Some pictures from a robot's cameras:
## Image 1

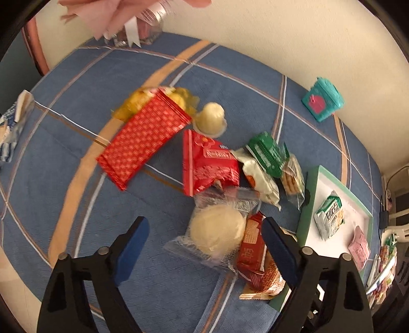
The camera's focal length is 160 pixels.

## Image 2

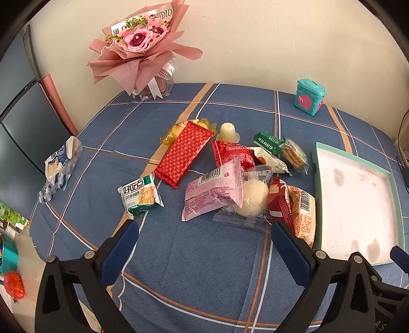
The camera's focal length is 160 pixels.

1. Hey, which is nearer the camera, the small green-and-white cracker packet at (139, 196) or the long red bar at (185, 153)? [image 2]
small green-and-white cracker packet
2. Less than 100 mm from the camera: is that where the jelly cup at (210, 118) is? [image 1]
no
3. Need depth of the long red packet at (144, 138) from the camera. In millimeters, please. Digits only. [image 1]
166
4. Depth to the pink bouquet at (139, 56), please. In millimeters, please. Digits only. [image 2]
304
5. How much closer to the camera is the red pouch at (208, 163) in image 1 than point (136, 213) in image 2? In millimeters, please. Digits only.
84
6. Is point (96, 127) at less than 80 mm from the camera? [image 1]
no
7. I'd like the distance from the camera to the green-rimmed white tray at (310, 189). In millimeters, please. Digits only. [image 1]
203
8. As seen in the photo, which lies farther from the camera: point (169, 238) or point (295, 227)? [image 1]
point (295, 227)
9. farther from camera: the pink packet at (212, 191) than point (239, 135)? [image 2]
no
